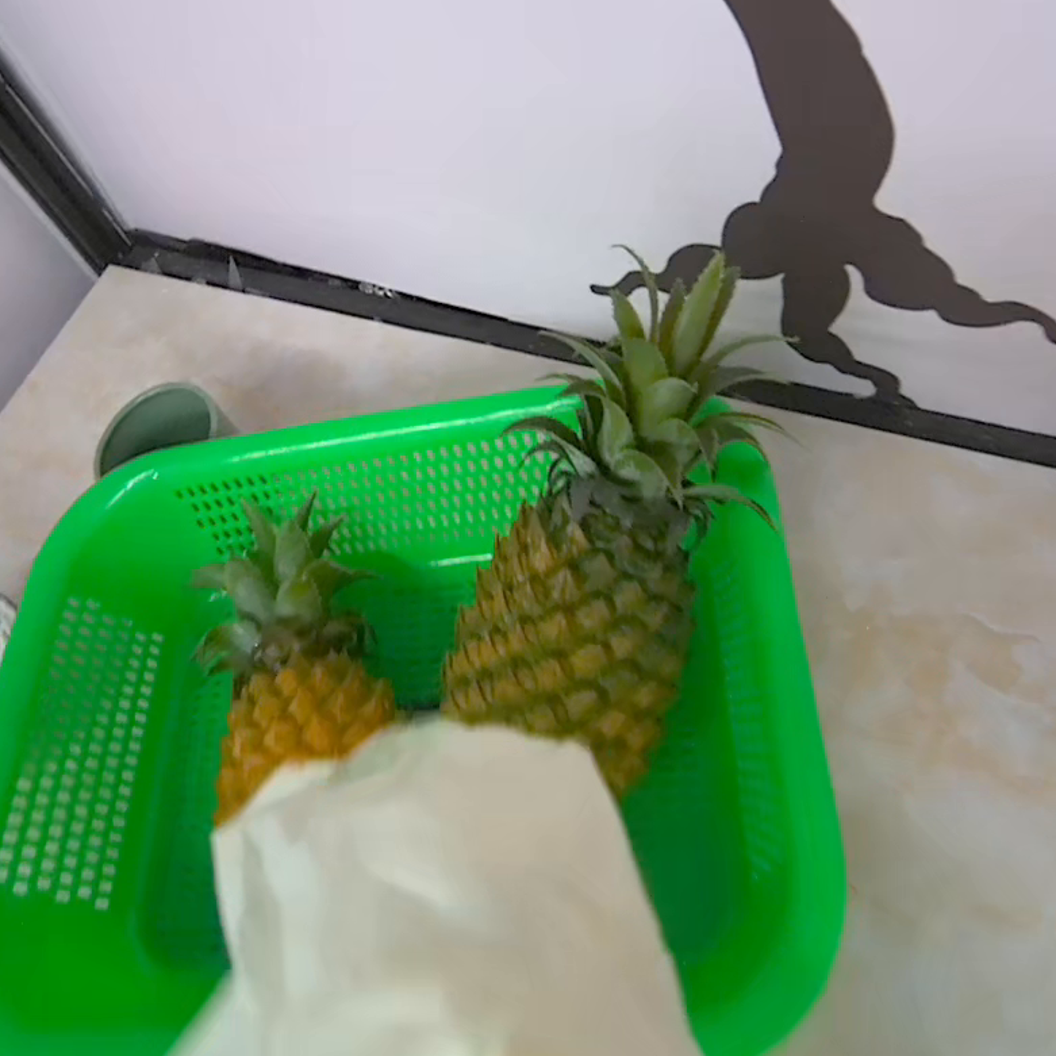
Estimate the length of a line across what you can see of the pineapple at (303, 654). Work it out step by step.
Real size ≈ 8.3 cm
Edges: (202, 666), (365, 647)
Size in pixels = √((365 - 202)² + (666 - 647)²) = 164 px
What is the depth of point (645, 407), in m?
0.36
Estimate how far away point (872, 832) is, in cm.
39.9
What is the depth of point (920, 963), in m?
0.37
